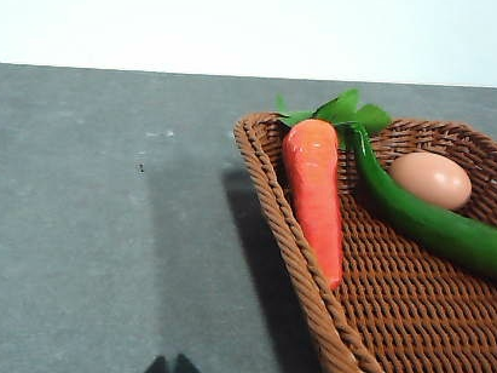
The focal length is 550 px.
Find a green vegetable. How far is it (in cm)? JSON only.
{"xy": [437, 225], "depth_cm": 36.0}
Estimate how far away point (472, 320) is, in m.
0.316
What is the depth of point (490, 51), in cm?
75.1
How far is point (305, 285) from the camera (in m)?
0.251
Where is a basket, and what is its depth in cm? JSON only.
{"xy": [404, 345], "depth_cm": 29.7}
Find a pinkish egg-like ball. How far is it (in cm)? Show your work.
Position in the image: (429, 179)
Edge pixels: (395, 159), (470, 196)
Size in pixels = √((470 − 395)² + (196 − 159)²) = 84 px
Real size ≈ 5.9 cm
Distance from the camera = focal length × real size ÷ size in pixels = 550 × 5.9 ÷ 84 = 38.6 cm
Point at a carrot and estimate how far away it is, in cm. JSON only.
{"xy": [315, 194], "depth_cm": 35.2}
